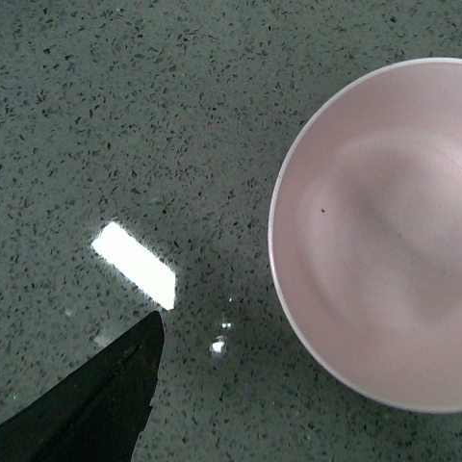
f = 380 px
Along the gripper's pointing direction, how far is the fingertip plane from the bowl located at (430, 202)? -> ~8.3 cm
does the gripper need to shift right to line up with the bowl
(yes/no) -> yes
